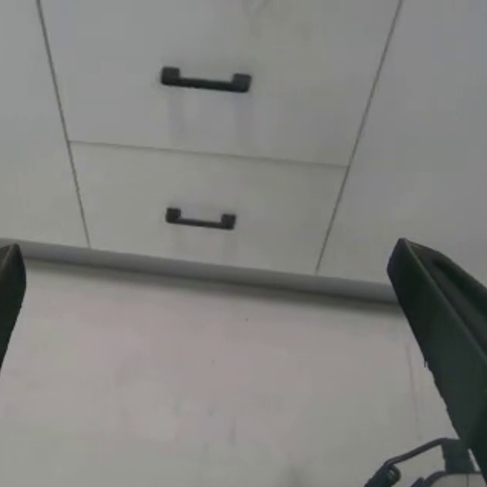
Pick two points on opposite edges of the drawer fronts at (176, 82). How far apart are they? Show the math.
Real span ~ 35.7 cm
Edges: (60, 82), (368, 82)
Span in the image = 368 - 60 = 308 px
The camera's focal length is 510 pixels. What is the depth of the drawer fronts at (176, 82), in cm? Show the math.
Distance from the camera = focal length * real span / span in the image = 510 * 35.7 / 308 = 59.1 cm
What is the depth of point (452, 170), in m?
0.623
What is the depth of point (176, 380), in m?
0.811
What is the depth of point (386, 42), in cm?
51.7
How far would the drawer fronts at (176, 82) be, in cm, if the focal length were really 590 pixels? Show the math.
Distance from the camera = focal length * real span / span in the image = 590 * 35.7 / 308 = 68.4 cm
